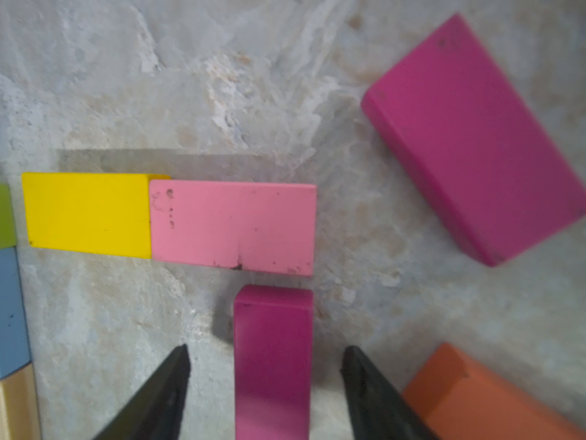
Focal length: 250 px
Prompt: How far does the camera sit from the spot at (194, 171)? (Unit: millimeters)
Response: approx. 99 millimeters

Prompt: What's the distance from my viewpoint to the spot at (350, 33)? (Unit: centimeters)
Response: approx. 8.9 centimeters

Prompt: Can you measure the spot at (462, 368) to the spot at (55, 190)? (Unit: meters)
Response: approx. 0.162 meters

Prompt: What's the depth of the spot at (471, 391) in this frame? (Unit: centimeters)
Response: approx. 8.2 centimeters

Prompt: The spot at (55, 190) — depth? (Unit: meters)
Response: approx. 0.093 meters

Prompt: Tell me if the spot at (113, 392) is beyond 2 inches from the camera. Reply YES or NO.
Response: YES

